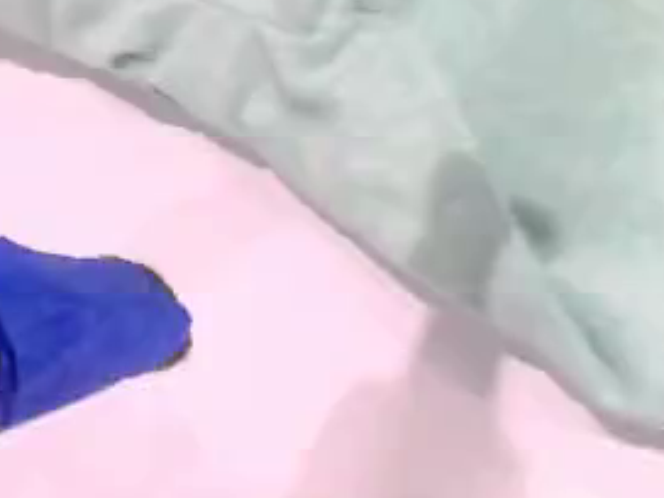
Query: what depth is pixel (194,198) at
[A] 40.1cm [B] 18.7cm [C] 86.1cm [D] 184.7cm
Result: B
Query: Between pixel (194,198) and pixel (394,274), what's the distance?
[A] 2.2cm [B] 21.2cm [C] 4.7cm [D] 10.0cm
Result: C
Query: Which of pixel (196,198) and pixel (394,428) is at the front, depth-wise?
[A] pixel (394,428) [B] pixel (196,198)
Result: A
